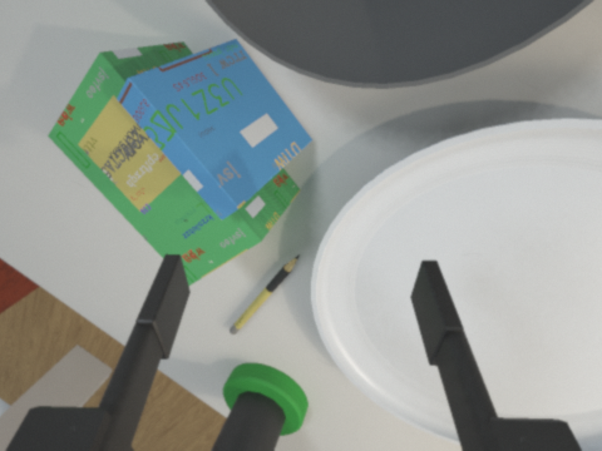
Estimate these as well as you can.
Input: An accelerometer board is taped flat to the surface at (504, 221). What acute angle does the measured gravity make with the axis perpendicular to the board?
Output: approximately 0 degrees
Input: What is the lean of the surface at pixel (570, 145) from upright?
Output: approximately 68 degrees
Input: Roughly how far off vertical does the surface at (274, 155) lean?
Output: approximately 12 degrees
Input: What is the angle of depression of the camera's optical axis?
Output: approximately 55 degrees
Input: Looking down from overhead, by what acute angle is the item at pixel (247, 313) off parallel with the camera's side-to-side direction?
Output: approximately 57 degrees
